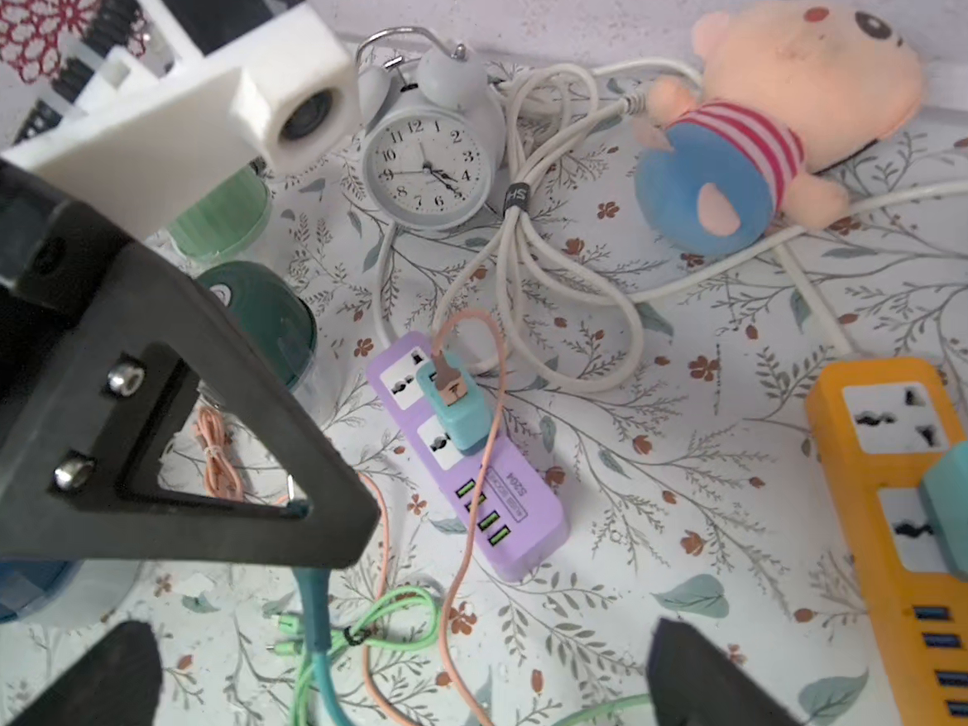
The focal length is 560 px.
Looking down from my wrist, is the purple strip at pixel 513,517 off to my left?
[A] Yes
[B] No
B

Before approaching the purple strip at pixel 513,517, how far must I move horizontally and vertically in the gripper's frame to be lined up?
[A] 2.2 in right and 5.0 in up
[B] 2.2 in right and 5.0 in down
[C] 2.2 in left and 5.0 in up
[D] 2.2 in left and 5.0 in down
B

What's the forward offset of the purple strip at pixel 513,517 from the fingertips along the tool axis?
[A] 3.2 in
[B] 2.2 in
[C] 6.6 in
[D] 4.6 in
C

